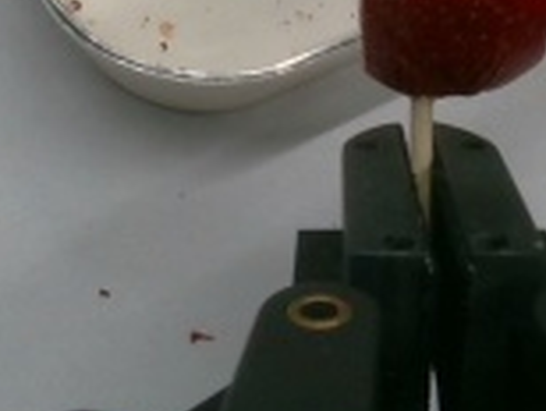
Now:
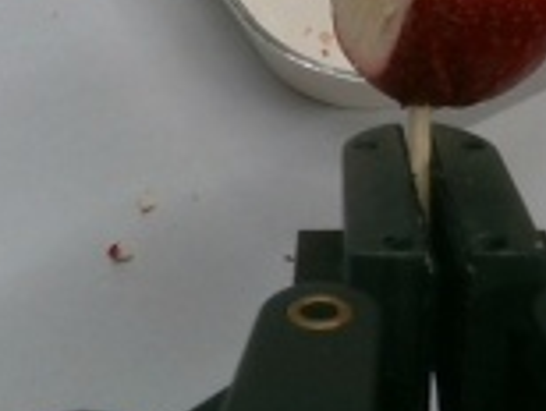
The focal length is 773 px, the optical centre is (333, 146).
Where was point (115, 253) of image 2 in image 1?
out of view
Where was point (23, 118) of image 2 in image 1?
out of view
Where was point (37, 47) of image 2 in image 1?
out of view
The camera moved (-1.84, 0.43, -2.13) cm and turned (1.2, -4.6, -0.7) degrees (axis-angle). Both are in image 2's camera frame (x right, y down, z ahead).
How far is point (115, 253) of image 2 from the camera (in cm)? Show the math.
Same point in image 1: out of view, so can't triangulate
Depth by eye ≈ 14.1 cm
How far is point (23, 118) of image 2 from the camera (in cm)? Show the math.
Same point in image 1: out of view, so can't triangulate
Depth by eye ≈ 15.4 cm
